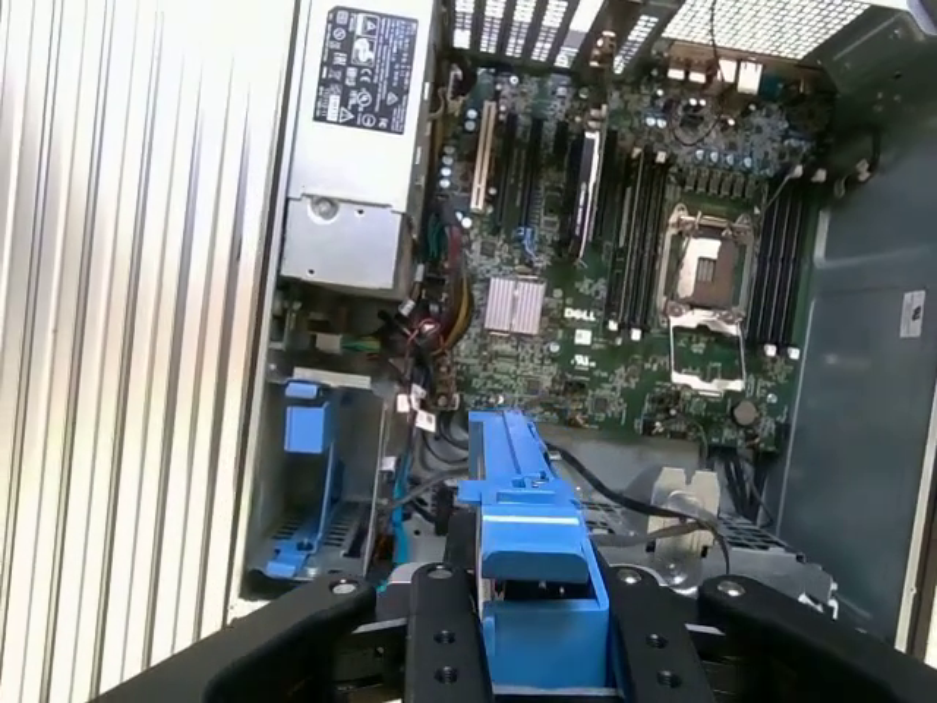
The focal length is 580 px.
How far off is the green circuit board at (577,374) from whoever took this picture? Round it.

Approx. 48cm.

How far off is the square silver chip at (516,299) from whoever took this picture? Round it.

Approx. 47cm.

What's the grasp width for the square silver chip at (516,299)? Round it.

Approx. 4cm.

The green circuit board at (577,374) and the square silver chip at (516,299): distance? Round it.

Approx. 8cm.

